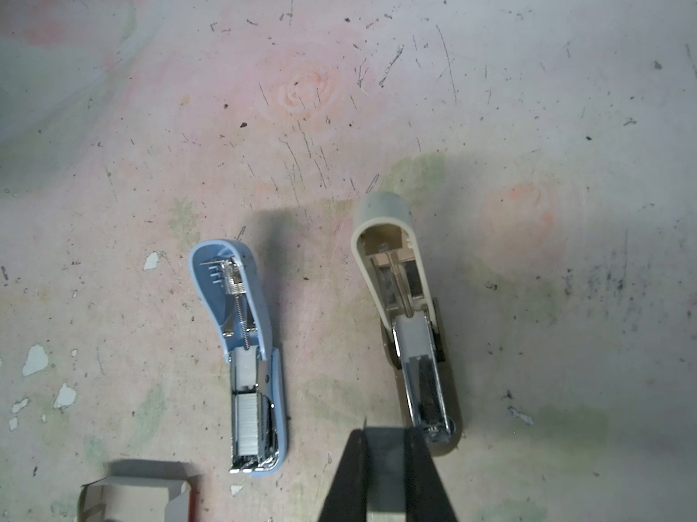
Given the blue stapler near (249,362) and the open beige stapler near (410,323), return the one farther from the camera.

Between the open beige stapler near (410,323) and the blue stapler near (249,362), the one that lies farther from the camera is the blue stapler.

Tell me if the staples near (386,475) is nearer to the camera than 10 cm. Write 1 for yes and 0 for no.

1

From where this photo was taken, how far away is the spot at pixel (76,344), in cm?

The distance from the camera to the spot at pixel (76,344) is 21.5 cm.

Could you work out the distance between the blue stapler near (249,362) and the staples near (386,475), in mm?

Straight-line distance, the blue stapler near (249,362) to the staples near (386,475): 100 mm.

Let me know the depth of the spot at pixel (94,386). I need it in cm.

The estimated depth of the spot at pixel (94,386) from the camera is 20.4 cm.

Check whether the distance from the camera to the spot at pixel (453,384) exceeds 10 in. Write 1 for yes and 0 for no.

0

